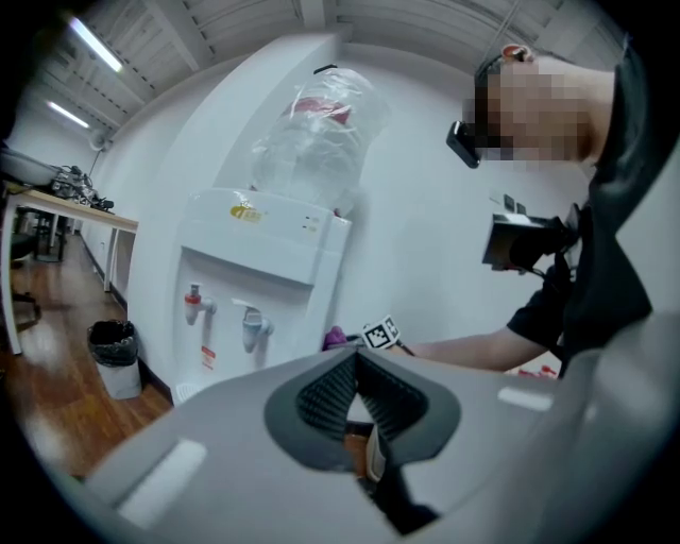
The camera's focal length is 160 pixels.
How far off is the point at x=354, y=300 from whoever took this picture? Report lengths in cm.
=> 63.9 centimetres
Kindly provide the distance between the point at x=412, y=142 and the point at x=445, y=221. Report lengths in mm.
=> 465 millimetres
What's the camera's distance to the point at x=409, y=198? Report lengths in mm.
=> 660 millimetres
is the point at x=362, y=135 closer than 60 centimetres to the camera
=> yes
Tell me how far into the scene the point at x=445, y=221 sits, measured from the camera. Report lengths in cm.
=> 64.9 centimetres
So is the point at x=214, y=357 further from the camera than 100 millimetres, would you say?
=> yes
